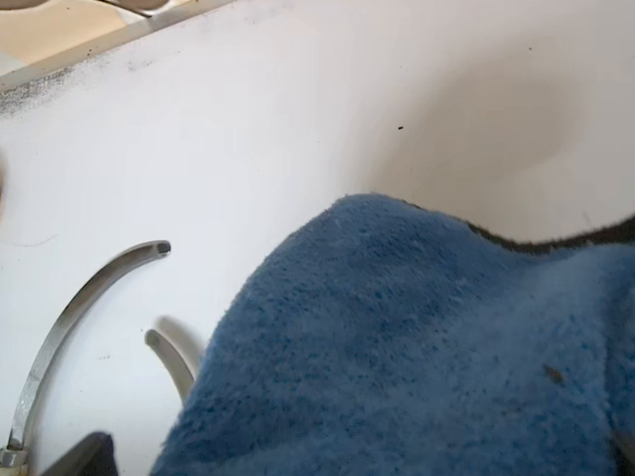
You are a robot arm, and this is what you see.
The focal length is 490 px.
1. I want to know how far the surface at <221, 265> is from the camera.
roughly 328 mm
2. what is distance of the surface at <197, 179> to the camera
roughly 352 mm
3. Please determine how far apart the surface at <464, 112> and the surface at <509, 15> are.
roughly 61 mm
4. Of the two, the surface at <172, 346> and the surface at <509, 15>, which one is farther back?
the surface at <172, 346>
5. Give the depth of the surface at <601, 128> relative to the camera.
roughly 239 mm
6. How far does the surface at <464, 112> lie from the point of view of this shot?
roughly 273 mm
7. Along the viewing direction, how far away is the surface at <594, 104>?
roughly 242 mm
